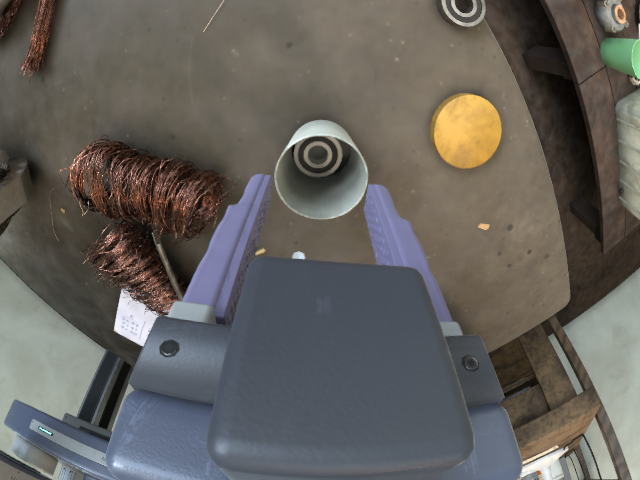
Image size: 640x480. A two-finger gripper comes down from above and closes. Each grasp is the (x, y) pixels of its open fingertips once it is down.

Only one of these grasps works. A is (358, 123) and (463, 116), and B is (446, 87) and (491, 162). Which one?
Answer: B

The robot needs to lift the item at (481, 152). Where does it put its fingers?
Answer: [[440, 172], [488, 87]]

